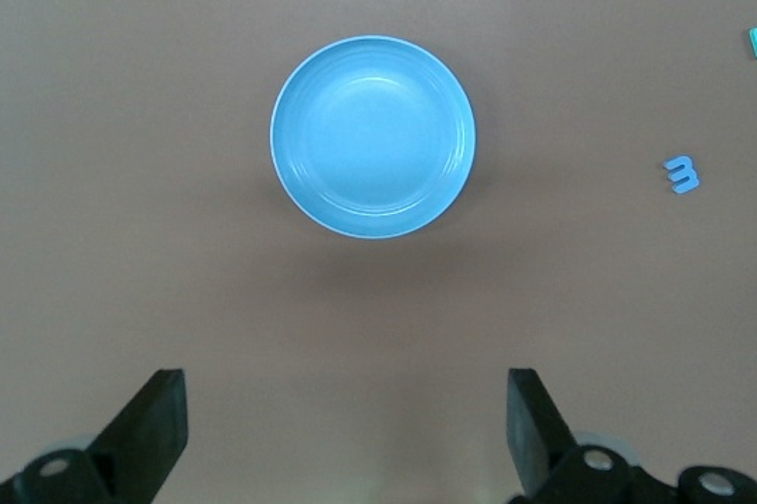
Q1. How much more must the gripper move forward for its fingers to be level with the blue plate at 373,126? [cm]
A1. Ignoring sideways offset, the blue plate at 373,126 is ahead of the fingertips along the approach axis by 38.6 centimeters.

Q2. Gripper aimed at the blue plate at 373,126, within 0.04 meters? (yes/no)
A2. No.

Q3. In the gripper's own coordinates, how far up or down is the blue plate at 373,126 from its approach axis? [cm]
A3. The gripper's vertical error to the blue plate at 373,126, expressed in its own frame, is 7.7 centimeters up.

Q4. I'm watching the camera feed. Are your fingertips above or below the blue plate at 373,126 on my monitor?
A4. The fingertips appear below the blue plate at 373,126 in the frame.

